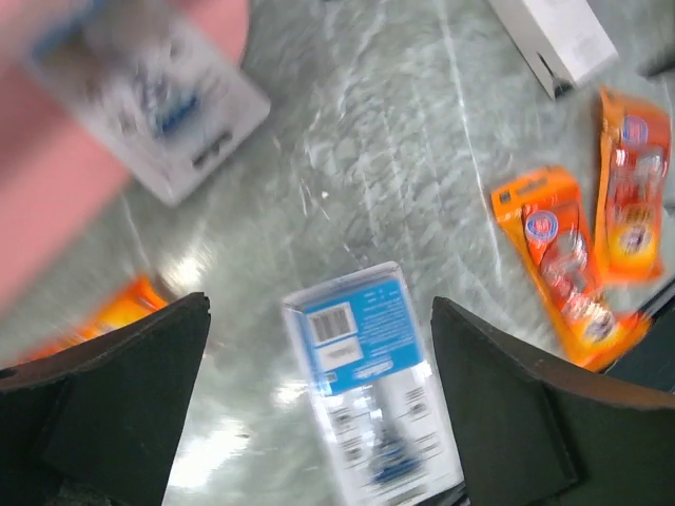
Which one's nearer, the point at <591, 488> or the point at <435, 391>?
The point at <591, 488>.
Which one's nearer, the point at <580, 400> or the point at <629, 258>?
The point at <580, 400>.
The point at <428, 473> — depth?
341mm.
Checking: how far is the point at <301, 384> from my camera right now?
326mm or so.
